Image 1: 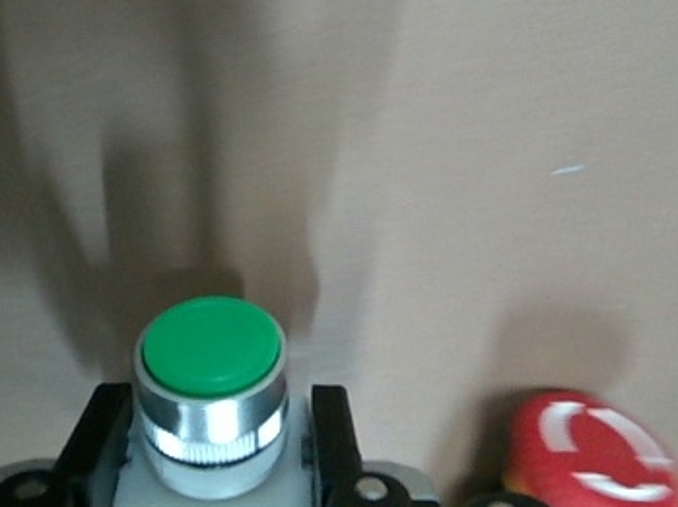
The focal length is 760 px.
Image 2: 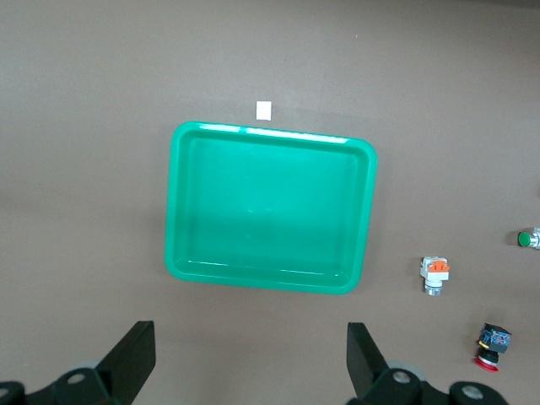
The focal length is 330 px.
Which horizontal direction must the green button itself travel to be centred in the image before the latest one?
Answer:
Right
